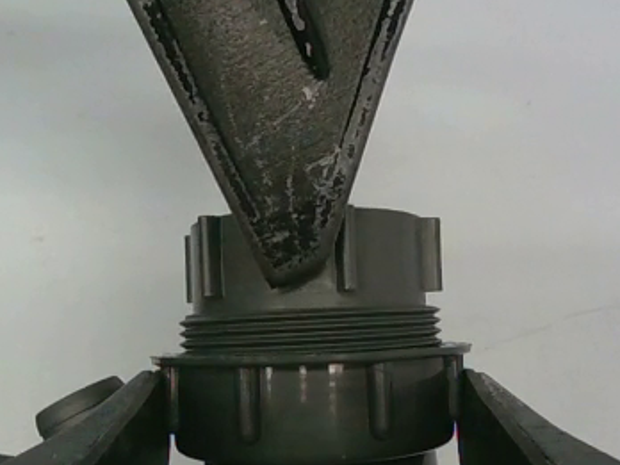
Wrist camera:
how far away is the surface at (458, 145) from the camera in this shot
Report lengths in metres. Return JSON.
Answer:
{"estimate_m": 0.507}
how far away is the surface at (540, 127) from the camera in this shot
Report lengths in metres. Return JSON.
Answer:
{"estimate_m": 0.545}
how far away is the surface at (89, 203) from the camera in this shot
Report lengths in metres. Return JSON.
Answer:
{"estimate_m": 0.393}
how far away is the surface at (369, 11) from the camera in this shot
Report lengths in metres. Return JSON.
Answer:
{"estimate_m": 0.119}
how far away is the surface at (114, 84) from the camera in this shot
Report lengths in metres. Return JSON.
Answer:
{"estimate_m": 0.438}
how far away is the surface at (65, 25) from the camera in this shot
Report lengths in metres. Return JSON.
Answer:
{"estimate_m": 0.448}
